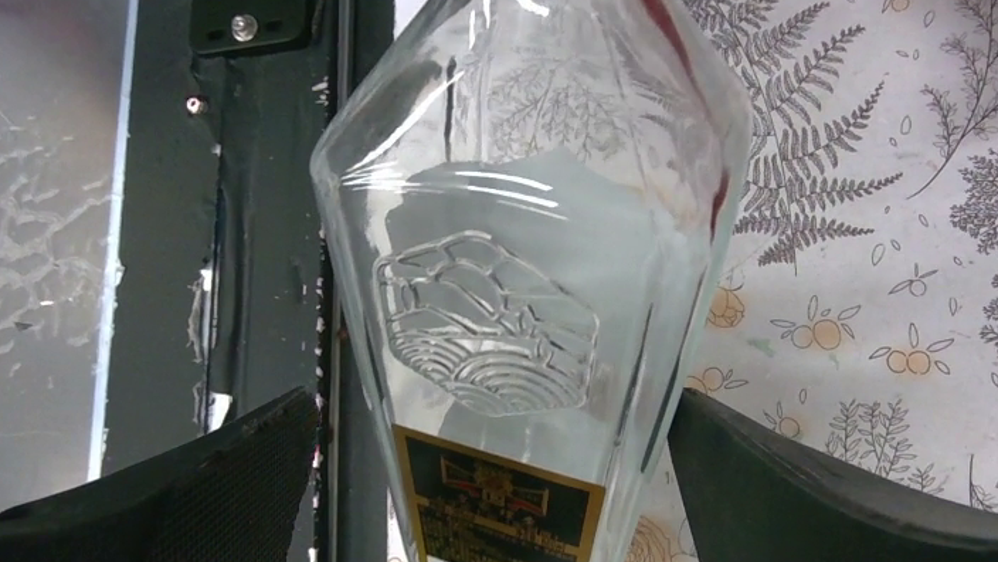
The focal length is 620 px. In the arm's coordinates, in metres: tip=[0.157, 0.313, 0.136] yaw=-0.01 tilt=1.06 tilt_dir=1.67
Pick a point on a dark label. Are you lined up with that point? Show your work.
Dark label: pixel (505, 517)
Going straight down, the gripper lands at: (493, 401)
Error right in the image ~ 0.005 m
Error up in the image ~ -0.025 m
Image right, in the arm's axes = (cos(yaw), sin(yaw)) = (cos(-0.01), sin(-0.01)) = (1.000, -0.010)
Image up, in the arm's axes = (-sin(yaw), cos(yaw)) = (0.010, 1.000)
Move = error right * image right + error up * image up = 0.005 * (1.000, -0.010) + (-0.025) * (0.010, 1.000) = (0.005, -0.025) m
Target = tip + move = (0.157, 0.313) + (0.005, -0.025) = (0.162, 0.288) m
Length of the move = sqrt(0.005**2 + (-0.025)**2) = 0.025 m
Lined up (within 0.02 m)? 0.025 >= 0.02, so no
